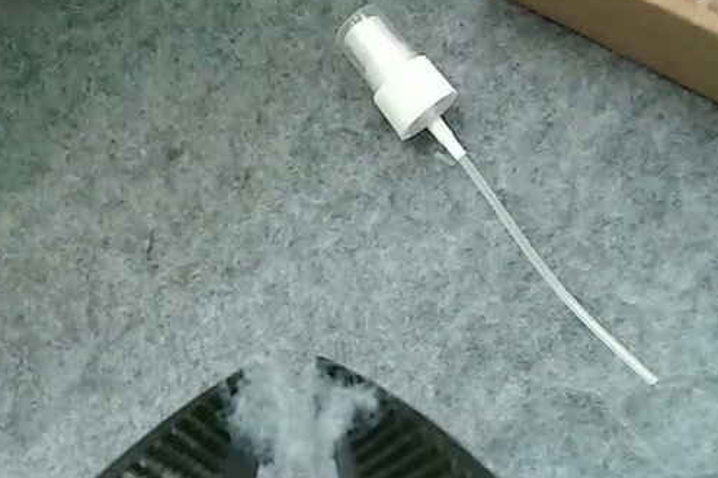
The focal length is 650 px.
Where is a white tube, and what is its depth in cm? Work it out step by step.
Position in the image: (441, 130)
Endpoints: (430, 123), (638, 374)
Apparent size = sqrt((638 - 430)^2 + (374 - 123)^2) = 326 px
Real size: about 11.1 cm
Depth = focal length * real size / apparent size = 650 * 11.1 / 326 = 22.1 cm
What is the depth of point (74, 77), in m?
0.24
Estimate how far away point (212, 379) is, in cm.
24.2
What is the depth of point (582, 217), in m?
0.23
